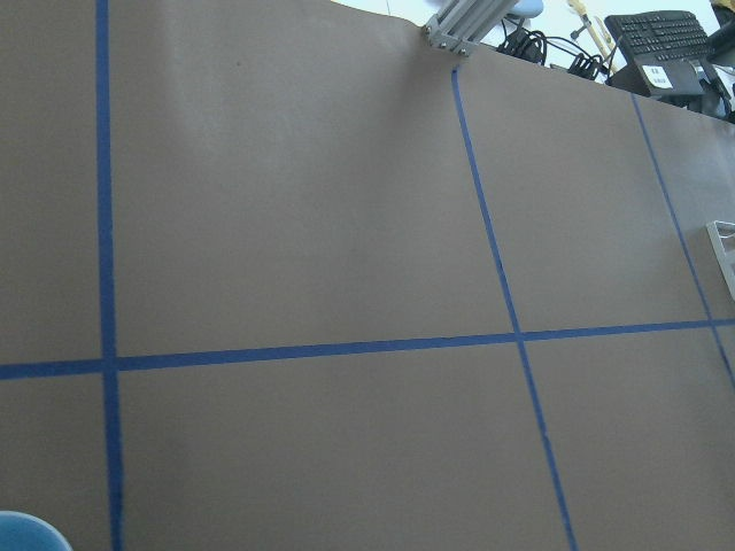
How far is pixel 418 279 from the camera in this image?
537 mm

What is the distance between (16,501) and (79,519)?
1.52 inches

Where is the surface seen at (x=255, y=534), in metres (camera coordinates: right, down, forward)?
(-0.081, 0.185, 0.385)

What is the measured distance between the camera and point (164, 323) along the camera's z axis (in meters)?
0.40

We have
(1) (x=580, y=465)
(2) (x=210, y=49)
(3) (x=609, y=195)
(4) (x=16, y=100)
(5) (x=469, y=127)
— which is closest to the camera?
(4) (x=16, y=100)

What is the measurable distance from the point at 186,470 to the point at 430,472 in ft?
0.68

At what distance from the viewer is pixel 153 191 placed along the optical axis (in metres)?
0.43

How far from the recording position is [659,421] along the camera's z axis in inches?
25.37

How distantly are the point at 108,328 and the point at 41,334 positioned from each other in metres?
0.04

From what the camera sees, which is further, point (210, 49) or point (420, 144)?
point (420, 144)

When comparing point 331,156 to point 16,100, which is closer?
point 16,100

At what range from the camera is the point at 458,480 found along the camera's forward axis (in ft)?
1.58

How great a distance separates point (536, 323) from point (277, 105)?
363 mm

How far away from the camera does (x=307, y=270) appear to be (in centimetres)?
47.8

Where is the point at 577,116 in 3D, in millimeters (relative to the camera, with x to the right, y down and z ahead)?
(306, -238, 783)

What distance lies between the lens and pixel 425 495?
0.46m

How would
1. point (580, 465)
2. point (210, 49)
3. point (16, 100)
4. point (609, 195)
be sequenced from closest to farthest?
point (16, 100) → point (210, 49) → point (580, 465) → point (609, 195)

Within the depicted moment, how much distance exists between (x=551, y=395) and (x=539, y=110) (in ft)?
1.30

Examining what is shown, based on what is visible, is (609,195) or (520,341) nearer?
(520,341)

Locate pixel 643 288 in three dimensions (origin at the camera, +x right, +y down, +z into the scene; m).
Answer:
(0.373, 0.014, 0.722)

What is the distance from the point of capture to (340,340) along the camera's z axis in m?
0.47

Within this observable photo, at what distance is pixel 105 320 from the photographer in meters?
0.38

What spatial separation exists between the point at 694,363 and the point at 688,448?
124mm
